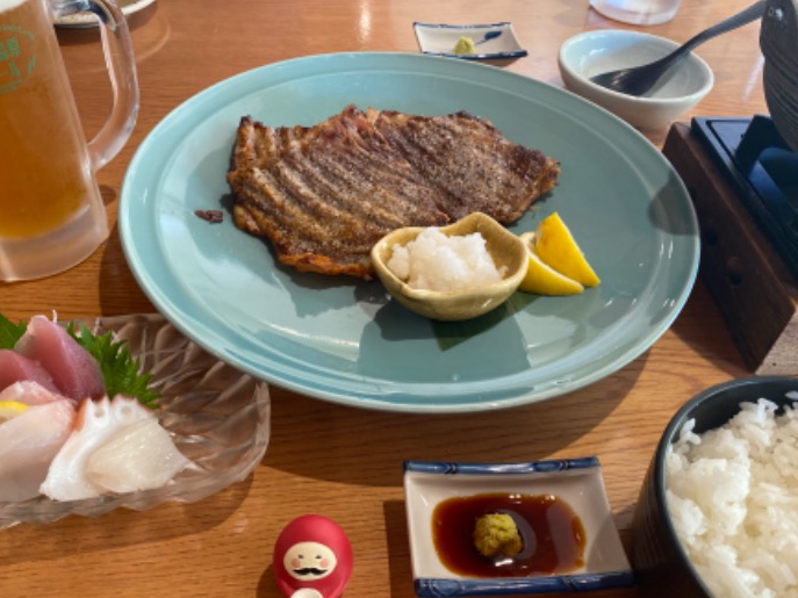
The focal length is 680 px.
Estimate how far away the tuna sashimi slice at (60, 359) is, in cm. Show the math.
Opposite edges: (27, 324), (102, 397)
True size ≈ 4.3 cm
Size in the image = √((102 - 27)² + (397 - 324)²) = 105 px
Depth = focal length · true size / size in the image = 680 · 4.3 / 105 = 27.8 cm
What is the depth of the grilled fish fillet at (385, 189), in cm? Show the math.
Opposite edges: (227, 172), (552, 191)
True size ≈ 19.8 cm
Size in the image = √((552 - 227)² + (191 - 172)²) = 326 px
Depth = focal length · true size / size in the image = 680 · 19.8 / 326 = 41.3 cm
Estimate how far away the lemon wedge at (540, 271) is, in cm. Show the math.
Opposite edges: (521, 235), (576, 295)
True size ≈ 4.2 cm
Size in the image = √((576 - 521)² + (295 - 235)²) = 81 px
Depth = focal length · true size / size in the image = 680 · 4.2 / 81 = 35.3 cm
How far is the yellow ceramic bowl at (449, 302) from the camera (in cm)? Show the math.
Opposite edges: (380, 281), (528, 250)
True size ≈ 7.4 cm
Size in the image = √((528 - 380)² + (281 - 250)²) = 151 px
Depth = focal length · true size / size in the image = 680 · 7.4 / 151 = 33.3 cm
